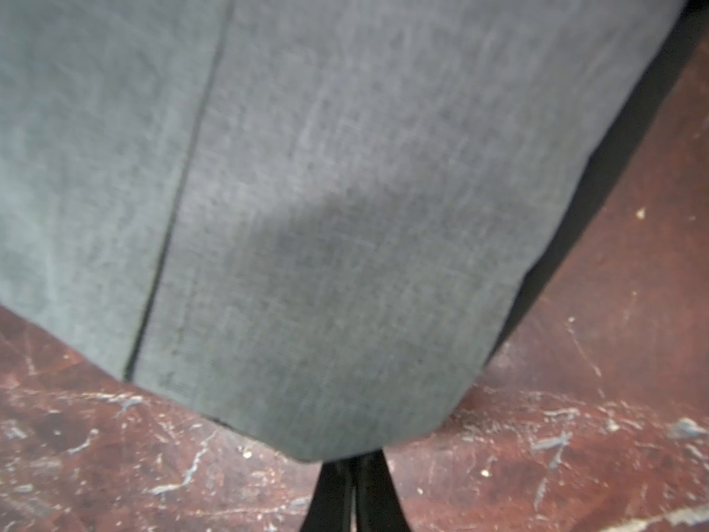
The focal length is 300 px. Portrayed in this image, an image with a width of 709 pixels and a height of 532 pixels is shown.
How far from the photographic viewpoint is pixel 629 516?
10.5 centimetres

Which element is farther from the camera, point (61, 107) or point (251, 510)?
point (251, 510)

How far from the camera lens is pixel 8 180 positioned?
0.221 feet

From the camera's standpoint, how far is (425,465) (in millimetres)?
106

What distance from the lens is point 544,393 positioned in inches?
3.86

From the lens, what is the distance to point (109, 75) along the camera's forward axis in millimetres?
61

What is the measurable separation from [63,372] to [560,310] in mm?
169

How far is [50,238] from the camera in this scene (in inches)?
2.83

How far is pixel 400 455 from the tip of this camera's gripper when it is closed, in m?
0.022

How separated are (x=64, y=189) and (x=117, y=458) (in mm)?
98

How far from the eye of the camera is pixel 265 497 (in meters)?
0.112

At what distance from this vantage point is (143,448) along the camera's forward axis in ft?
0.363

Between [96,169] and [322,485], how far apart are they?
82mm

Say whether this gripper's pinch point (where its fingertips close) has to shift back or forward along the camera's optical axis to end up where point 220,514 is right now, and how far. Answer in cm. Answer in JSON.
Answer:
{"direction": "forward", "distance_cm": 1.9}

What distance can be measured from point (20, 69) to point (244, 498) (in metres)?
0.133

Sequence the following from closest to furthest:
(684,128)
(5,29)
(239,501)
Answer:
(5,29) < (684,128) < (239,501)

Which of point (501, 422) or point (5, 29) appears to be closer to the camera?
point (5, 29)

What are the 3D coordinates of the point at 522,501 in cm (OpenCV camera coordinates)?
(5.9, 7.8, 10.6)

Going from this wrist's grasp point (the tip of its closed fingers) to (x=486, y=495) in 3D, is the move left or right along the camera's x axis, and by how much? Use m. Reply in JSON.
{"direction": "right", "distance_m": 0.047}

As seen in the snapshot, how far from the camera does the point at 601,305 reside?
9.1cm

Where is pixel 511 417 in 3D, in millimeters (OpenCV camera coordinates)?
(53, 47, 100)

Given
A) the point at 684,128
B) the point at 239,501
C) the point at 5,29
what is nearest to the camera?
the point at 5,29

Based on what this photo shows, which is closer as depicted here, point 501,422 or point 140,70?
point 140,70

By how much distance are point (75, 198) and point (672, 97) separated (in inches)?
5.95

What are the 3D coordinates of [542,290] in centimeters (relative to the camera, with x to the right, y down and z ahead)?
(5.6, 0.7, 9.0)

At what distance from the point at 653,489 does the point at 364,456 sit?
0.106m

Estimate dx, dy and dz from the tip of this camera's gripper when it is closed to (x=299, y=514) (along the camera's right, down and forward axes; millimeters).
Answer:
(-21, 37, 17)
